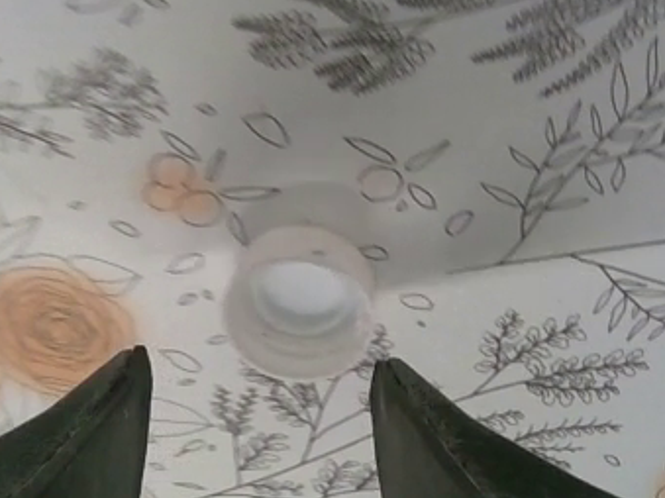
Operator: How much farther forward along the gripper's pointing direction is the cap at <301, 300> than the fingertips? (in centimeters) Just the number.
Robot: 2.2
